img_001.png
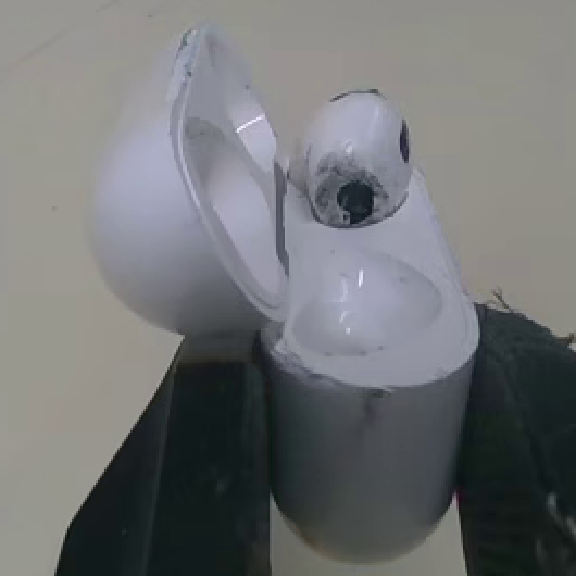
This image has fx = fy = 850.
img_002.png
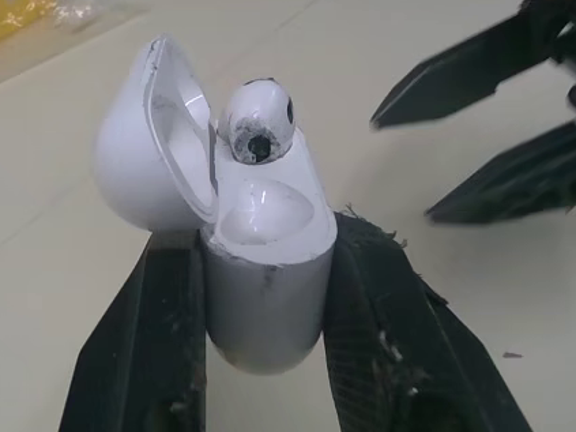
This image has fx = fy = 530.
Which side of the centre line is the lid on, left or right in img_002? left
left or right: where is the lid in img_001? left
